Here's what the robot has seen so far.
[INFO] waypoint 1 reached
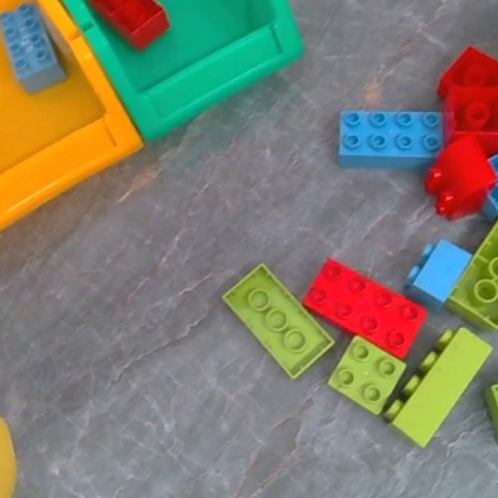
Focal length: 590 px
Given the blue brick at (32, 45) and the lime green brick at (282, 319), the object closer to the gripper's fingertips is the lime green brick.
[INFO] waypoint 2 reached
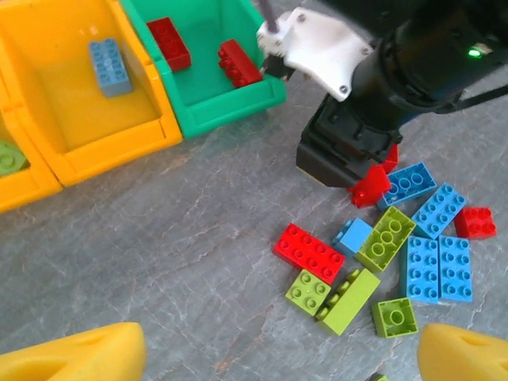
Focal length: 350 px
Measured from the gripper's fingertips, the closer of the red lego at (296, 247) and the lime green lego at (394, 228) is the red lego.
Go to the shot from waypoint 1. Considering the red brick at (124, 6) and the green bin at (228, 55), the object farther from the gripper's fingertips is the red brick.
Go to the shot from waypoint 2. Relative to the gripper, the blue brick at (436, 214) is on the right.
